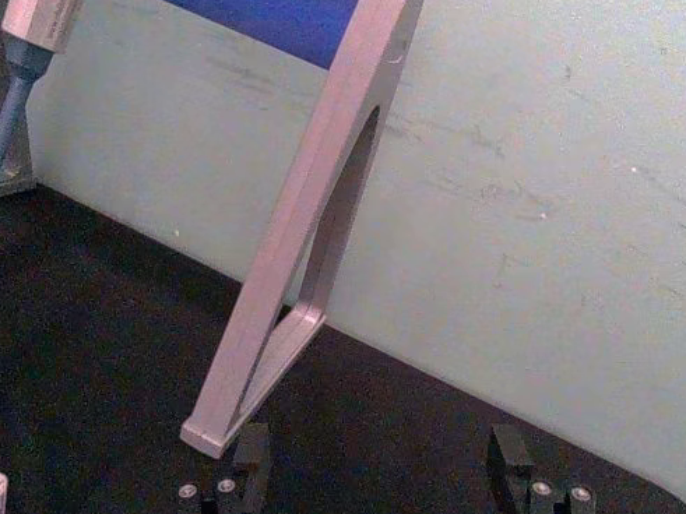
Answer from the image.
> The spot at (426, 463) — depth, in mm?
344 mm
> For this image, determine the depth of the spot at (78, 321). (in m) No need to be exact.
0.35 m
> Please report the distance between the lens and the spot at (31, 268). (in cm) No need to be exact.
38 cm
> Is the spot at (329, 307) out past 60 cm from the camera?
No
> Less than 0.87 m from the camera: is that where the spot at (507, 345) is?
Yes
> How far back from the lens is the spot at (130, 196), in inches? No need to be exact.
19 in
